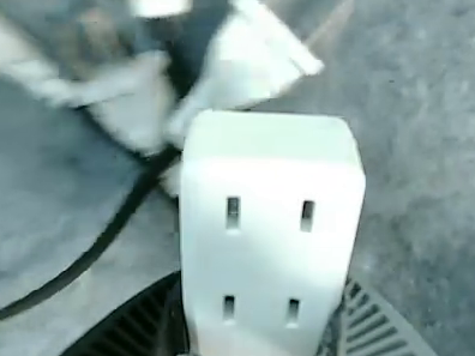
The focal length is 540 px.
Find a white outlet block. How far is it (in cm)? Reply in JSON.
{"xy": [272, 182], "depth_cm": 9.9}
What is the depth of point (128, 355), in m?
0.102
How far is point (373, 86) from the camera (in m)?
0.151
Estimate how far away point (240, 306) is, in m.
0.118
